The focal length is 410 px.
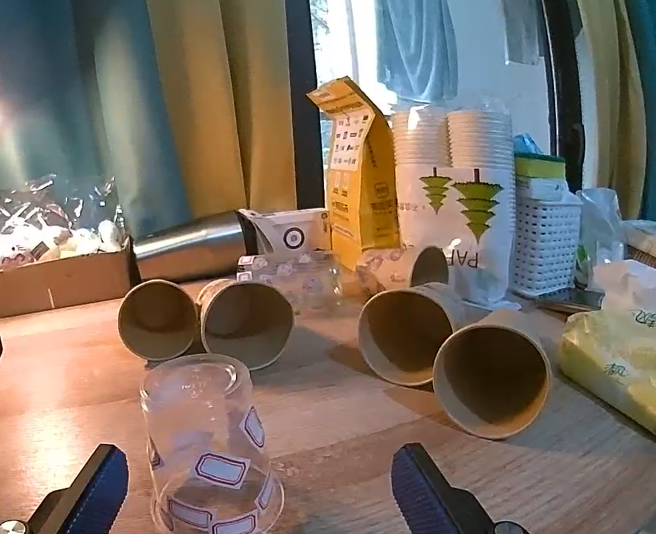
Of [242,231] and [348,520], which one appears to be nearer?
[348,520]

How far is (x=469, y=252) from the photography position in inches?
16.87

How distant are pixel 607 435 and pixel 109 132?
65.3cm

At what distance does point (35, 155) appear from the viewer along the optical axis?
0.49 m

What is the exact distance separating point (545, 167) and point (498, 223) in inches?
3.72

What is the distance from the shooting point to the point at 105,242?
523mm

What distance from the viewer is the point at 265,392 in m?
0.28

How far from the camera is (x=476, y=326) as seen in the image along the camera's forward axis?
0.739ft

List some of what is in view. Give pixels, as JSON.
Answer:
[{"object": "clear plastic cup", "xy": [209, 454]}, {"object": "tissue pack", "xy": [633, 347]}]

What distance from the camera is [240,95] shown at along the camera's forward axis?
1.805 feet

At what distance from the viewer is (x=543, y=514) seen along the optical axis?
164 millimetres

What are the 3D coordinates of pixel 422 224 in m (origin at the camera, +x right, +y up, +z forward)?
(0.107, 0.049, 0.457)

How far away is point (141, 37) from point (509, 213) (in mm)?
489

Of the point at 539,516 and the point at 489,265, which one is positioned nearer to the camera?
the point at 539,516

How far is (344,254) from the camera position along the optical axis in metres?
0.60

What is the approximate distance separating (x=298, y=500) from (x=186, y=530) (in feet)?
0.20

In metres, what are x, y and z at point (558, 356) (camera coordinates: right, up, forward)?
(0.193, -0.064, 0.298)

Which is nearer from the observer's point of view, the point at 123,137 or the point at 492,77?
the point at 123,137
